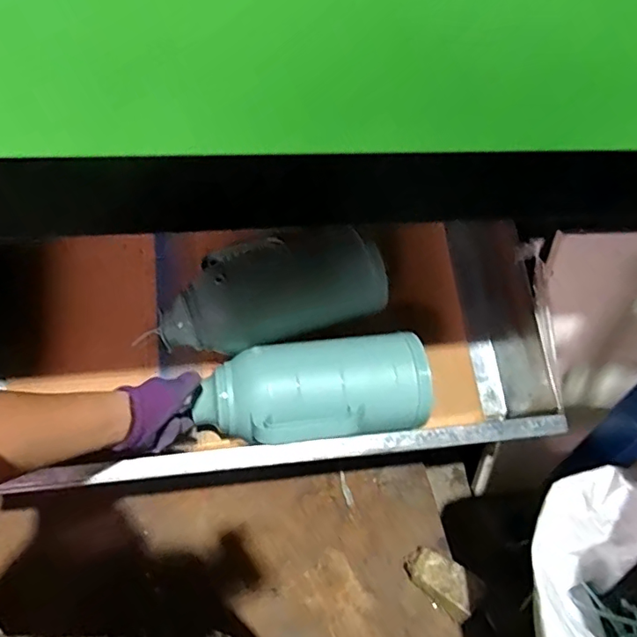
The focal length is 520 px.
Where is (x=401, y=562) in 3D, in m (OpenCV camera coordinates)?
(0.141, 0.414, 0.879)

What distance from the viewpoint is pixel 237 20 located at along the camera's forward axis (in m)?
0.415

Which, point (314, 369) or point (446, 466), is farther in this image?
point (446, 466)

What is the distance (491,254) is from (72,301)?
72.2 cm

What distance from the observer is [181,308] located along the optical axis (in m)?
0.799

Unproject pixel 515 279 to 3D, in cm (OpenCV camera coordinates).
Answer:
(35.6, -7.1, 93.7)

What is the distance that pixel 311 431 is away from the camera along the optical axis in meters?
0.714

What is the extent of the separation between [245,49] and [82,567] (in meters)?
0.815

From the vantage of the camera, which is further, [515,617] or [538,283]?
[515,617]

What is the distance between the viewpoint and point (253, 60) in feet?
1.477

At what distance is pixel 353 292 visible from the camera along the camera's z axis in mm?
812

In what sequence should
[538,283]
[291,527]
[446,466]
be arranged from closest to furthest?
1. [538,283]
2. [291,527]
3. [446,466]

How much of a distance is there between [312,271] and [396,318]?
222mm

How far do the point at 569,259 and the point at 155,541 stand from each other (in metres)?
0.815

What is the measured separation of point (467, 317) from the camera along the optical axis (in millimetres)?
994

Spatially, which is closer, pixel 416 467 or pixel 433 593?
pixel 433 593

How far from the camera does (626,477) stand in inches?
26.17

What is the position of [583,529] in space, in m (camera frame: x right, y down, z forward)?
(0.351, 0.279, 0.685)

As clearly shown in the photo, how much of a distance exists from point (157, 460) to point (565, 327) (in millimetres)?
688

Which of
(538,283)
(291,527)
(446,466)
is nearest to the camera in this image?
(538,283)

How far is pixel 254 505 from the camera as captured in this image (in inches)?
36.45

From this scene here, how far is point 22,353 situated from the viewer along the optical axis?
82.4cm

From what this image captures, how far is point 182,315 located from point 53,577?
18.49 inches
